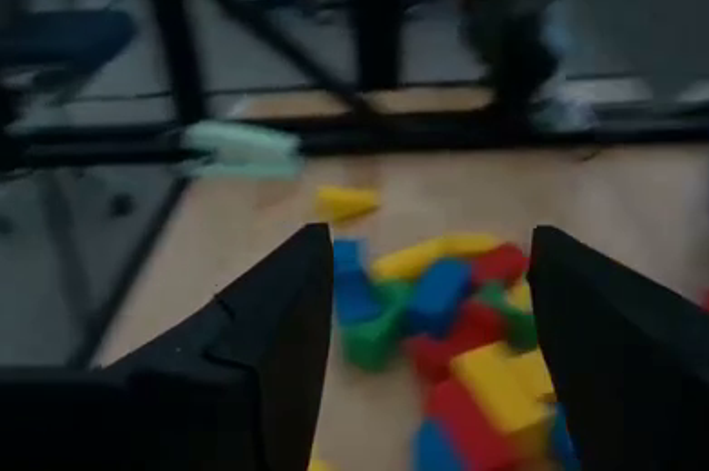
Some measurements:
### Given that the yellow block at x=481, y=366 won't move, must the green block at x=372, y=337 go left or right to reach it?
right

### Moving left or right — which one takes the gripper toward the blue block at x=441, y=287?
right

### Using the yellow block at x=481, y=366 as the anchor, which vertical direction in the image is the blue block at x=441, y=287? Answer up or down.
up

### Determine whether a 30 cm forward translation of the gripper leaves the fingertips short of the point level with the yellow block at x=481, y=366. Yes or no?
no

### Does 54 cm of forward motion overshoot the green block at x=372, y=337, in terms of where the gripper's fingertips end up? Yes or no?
yes

